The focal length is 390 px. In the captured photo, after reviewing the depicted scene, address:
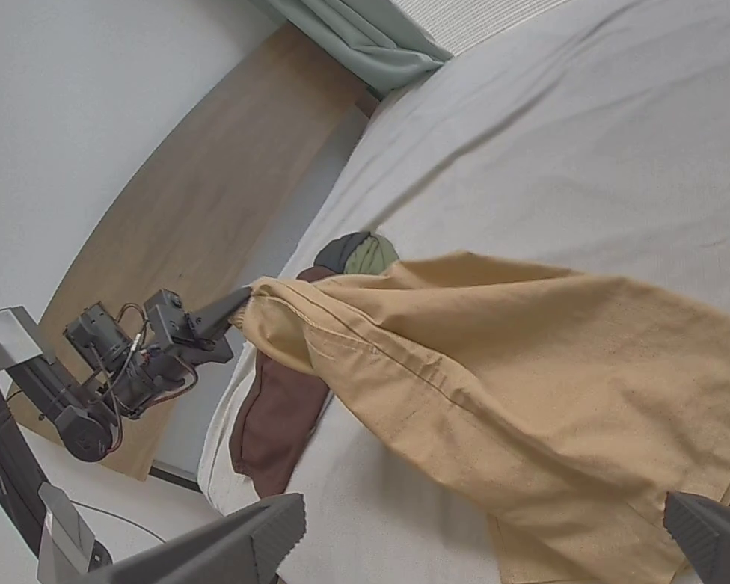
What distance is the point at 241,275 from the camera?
1.14 meters

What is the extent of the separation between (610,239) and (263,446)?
1.986 ft

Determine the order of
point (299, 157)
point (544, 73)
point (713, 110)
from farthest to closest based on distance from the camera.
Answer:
point (299, 157)
point (544, 73)
point (713, 110)

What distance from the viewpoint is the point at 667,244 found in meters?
0.28

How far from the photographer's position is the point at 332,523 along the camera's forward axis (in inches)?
18.23

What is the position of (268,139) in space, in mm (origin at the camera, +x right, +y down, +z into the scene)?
(-324, -478, 1228)

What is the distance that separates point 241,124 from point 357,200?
0.51 metres

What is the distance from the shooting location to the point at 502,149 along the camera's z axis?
23.73 inches

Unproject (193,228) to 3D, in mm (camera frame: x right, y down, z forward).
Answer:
(-479, -172, 1077)

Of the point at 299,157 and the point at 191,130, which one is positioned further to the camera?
the point at 299,157

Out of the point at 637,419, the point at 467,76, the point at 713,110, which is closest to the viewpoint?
the point at 637,419

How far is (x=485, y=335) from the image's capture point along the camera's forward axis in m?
0.30

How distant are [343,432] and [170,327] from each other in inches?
10.80

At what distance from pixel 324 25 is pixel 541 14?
2.339 ft

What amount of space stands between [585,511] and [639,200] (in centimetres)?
31.7

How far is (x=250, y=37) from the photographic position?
1260 mm

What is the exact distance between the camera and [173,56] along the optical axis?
111.2cm

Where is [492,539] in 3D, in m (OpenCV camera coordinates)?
(0.097, 0.213, 0.283)

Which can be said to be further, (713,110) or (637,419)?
(713,110)

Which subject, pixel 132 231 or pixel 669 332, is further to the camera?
pixel 132 231

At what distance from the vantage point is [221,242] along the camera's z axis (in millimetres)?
1114

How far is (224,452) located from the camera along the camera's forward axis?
85.1cm

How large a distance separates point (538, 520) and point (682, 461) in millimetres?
108
